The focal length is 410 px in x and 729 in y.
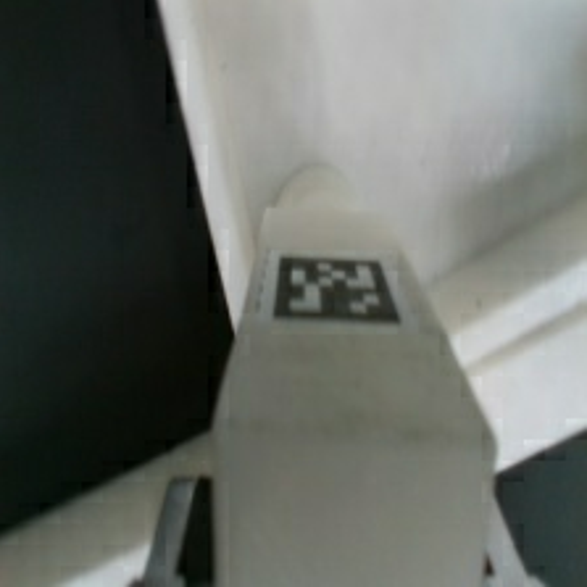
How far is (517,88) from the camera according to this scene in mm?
132

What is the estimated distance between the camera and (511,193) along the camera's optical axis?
0.454ft

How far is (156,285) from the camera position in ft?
0.460

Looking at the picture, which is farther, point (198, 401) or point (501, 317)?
point (198, 401)

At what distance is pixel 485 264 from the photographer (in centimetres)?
13.9

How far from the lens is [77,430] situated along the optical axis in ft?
0.486

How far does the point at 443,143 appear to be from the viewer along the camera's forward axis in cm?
13.5

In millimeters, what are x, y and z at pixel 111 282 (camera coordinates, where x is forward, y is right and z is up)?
(140, -61, 2)

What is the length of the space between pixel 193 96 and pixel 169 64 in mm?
20

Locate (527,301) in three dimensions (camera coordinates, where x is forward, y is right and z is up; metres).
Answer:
(0.125, 0.070, -0.001)

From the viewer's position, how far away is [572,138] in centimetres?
13.5

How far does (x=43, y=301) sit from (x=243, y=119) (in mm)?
76

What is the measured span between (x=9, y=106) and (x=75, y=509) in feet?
0.257

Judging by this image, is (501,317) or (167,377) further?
(167,377)

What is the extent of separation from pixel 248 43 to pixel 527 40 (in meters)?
0.087

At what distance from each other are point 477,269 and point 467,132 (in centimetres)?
2.6

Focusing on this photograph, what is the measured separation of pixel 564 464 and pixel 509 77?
8.7cm

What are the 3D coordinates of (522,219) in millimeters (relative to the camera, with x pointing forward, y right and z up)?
(140, 77, 14)

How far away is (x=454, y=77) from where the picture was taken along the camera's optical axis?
0.131 m

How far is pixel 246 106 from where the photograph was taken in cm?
13.1
